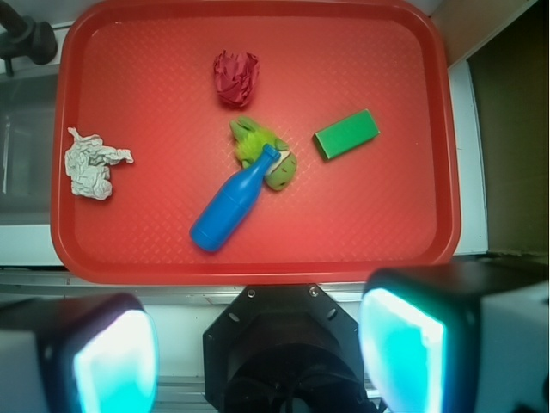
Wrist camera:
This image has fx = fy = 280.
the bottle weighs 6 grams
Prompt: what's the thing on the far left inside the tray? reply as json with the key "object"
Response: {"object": "crumpled white paper"}

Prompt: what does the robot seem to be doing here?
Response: picking objects from a tray

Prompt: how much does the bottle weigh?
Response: 6 grams

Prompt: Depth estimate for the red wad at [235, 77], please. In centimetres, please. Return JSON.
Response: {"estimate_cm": 25}

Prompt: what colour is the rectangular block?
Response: green

